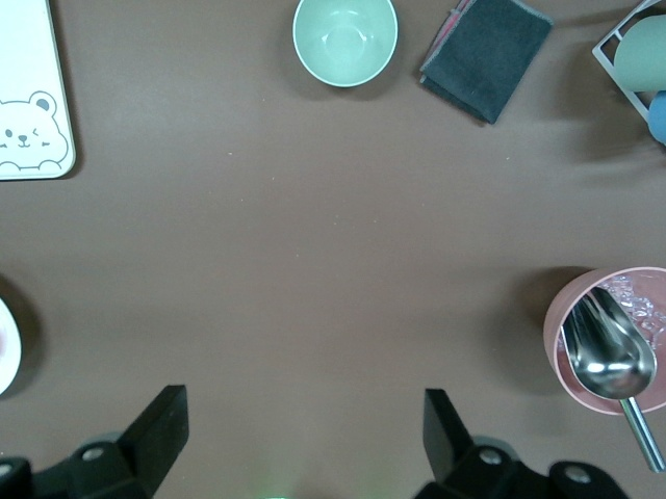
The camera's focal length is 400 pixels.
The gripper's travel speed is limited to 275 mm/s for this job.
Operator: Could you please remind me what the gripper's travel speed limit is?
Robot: The travel speed limit is 275 mm/s.
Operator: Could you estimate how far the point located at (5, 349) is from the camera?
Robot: roughly 57.7 centimetres
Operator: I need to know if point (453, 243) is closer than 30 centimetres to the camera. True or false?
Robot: false
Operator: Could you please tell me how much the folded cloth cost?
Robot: Can't tell from the photo.
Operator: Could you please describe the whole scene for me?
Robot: A brownish-grey surface holds a light green bowl, a folded dark cloth, a white board with a bear drawing, and a pink container with a spoon in it. A white rack with green and blue items is partly visible at the top right, and part of a white round object shows at the left edge. Two black gripper fingers reach in from the bottom.
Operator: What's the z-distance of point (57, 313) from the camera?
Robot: roughly 59.0 centimetres
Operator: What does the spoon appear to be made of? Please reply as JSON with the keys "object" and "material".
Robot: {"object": "spoon", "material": "metal"}
